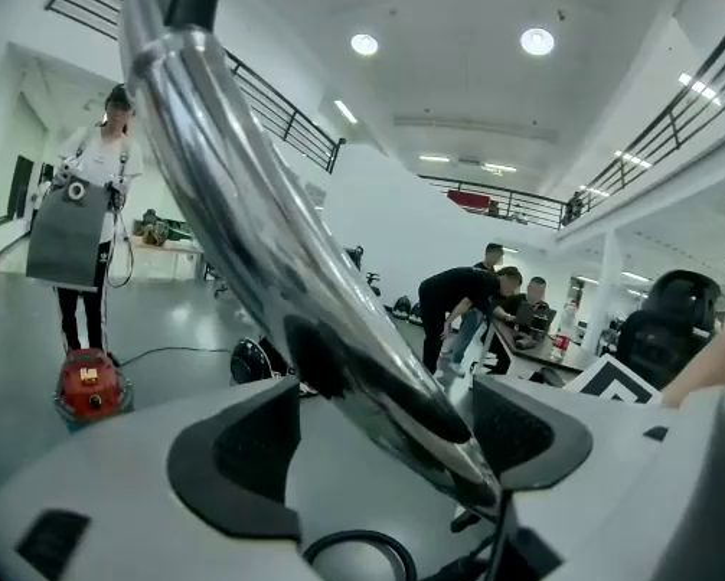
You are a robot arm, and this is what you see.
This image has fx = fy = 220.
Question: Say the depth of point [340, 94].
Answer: 4.50 metres.

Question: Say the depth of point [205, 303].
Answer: 2.47 metres.

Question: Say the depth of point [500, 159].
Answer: 6.01 metres.

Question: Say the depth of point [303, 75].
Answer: 3.56 metres.

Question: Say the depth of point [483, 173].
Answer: 7.12 metres.

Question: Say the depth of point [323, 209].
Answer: 5.14 metres.

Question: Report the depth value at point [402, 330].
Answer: 3.53 metres.

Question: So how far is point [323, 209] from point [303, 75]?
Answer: 3.26 metres.

